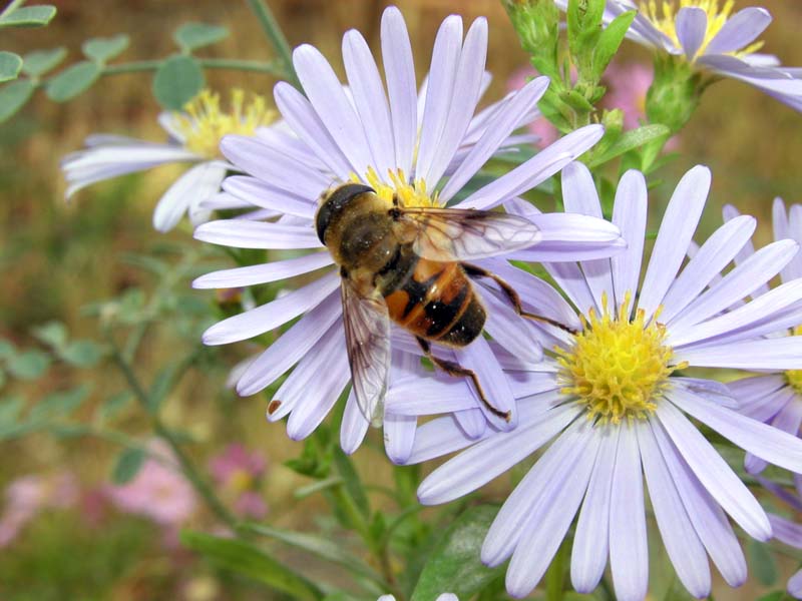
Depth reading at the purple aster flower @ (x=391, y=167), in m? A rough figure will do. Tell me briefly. 0.10m or so.
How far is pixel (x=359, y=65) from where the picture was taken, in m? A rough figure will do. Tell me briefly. Estimated at 0.10m.
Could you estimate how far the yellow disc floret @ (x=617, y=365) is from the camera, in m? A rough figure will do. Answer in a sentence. I'd say 0.09m.
